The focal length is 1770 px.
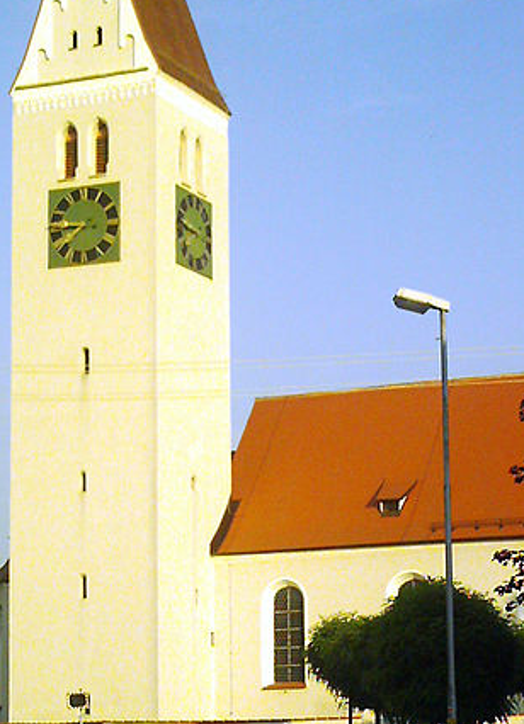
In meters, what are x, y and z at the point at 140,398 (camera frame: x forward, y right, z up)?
(57.64, -3.95, -1.19)

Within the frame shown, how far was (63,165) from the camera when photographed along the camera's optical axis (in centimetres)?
6096

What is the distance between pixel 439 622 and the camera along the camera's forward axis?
113 ft

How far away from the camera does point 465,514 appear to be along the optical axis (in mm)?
57910

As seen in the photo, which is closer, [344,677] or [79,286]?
[344,677]

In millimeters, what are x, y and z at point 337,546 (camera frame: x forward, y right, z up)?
(58537, 2508, -6115)

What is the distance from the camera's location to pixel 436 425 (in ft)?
204

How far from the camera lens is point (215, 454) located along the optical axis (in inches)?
2399

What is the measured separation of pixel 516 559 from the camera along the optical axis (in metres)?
24.8

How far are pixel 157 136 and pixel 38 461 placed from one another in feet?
37.8

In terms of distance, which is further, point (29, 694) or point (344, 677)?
point (29, 694)

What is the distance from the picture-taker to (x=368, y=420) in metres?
63.9

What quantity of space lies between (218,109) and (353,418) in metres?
12.2

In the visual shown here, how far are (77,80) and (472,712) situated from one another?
33.6m

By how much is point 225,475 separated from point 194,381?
13.7 feet

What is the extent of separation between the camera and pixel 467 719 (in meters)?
34.1

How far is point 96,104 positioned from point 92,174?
255cm

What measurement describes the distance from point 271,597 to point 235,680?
303 centimetres

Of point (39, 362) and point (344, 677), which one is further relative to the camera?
point (39, 362)

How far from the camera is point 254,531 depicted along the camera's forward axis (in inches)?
2379

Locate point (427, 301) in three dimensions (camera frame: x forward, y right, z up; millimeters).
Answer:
(26629, 2498, 909)
